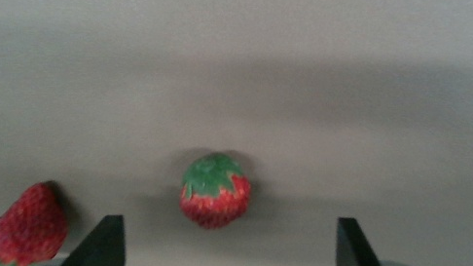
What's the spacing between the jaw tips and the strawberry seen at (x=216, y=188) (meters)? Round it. It measures 0.02 m.
